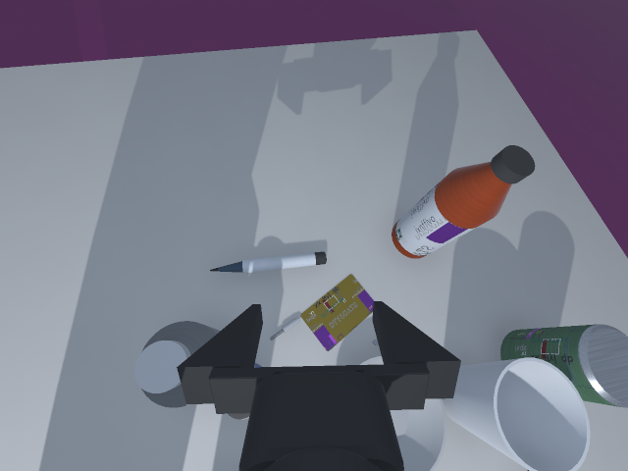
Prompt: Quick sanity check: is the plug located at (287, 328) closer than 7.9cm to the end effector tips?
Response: No.

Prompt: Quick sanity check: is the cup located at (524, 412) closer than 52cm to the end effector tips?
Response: Yes.

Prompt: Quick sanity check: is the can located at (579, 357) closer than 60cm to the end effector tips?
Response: Yes.

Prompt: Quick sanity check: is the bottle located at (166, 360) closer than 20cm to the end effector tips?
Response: Yes.

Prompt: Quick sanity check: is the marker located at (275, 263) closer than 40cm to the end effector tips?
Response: Yes.

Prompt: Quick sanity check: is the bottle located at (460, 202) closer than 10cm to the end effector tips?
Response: No.

